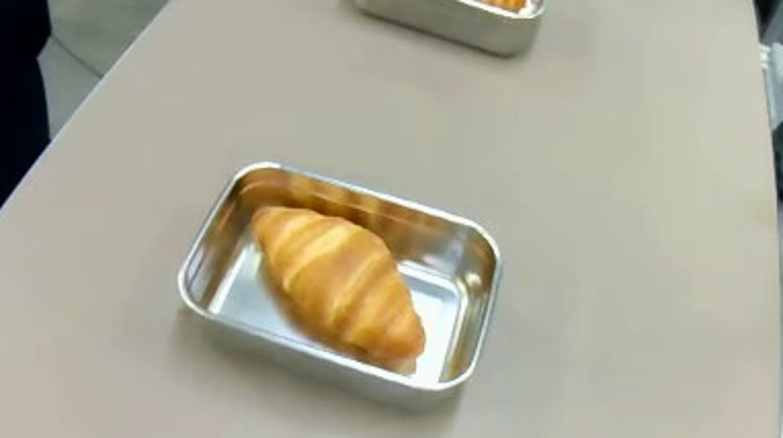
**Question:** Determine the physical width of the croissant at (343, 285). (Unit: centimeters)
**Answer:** 7 centimeters

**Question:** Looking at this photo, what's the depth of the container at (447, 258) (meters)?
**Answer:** 0.51 meters

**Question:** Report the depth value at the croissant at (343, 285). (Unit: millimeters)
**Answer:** 463 millimeters

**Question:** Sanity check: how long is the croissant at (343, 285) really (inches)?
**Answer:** 5 inches

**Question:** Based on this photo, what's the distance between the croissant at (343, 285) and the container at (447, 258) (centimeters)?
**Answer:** 9 centimeters

